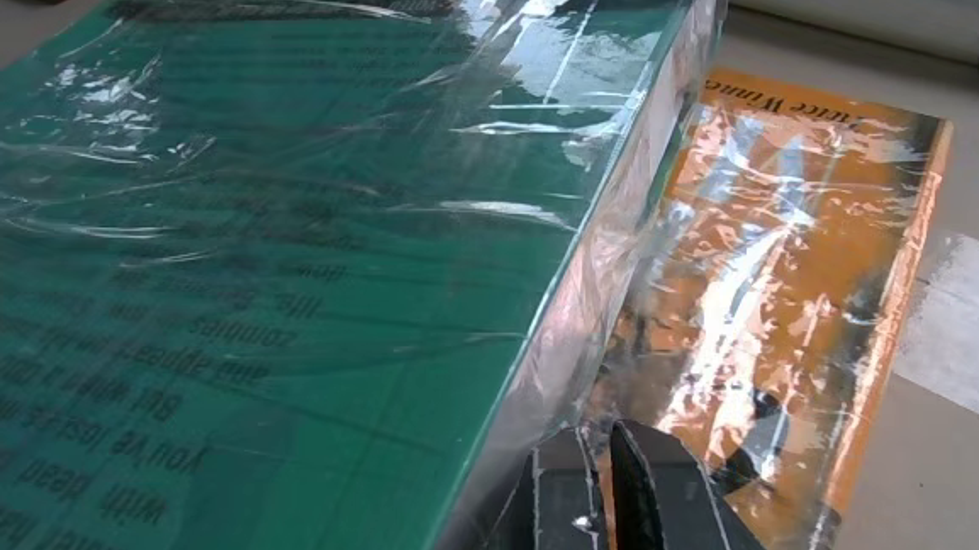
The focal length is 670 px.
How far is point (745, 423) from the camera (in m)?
0.122
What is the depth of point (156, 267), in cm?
11.4
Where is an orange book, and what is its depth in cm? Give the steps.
Pixel: (799, 289)
Opposite edges: (636, 286), (890, 367)
Size in the image = √((890 − 636)² + (367 − 286)²) = 267 px
Real size ≈ 5.5 cm
Distance = focal length × real size ÷ size in the image = 670 × 5.5 ÷ 267 = 13.8 cm
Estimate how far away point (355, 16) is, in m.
0.158
